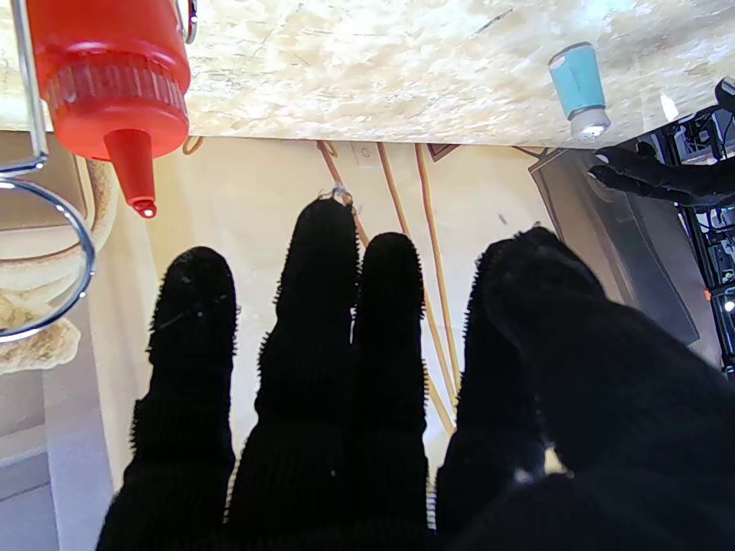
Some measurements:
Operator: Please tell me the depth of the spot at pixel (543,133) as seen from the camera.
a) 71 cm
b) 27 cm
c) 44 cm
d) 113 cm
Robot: a
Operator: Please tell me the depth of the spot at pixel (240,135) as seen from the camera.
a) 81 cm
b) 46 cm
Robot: b
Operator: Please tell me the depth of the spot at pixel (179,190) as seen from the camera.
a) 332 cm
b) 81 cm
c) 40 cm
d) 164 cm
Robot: c
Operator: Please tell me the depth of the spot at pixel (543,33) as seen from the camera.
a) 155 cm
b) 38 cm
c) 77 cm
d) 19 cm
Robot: b
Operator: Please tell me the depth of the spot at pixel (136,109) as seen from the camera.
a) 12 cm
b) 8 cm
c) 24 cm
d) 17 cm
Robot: a
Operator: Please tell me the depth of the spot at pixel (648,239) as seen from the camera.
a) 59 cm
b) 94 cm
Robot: b
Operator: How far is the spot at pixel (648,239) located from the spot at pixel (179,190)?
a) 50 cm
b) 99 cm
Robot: b
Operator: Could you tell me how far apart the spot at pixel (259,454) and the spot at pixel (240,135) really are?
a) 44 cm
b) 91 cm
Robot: a
